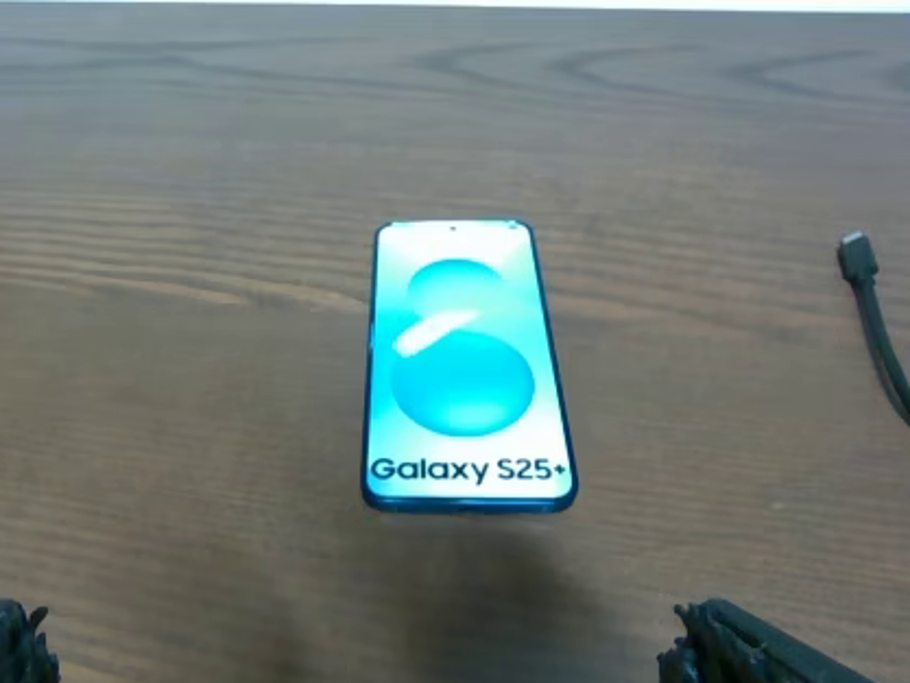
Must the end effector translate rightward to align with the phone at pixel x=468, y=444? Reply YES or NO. YES
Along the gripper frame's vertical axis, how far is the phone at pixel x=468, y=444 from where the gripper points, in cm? 5.7 centimetres down
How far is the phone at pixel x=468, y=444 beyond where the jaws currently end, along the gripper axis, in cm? Around 15.1 centimetres
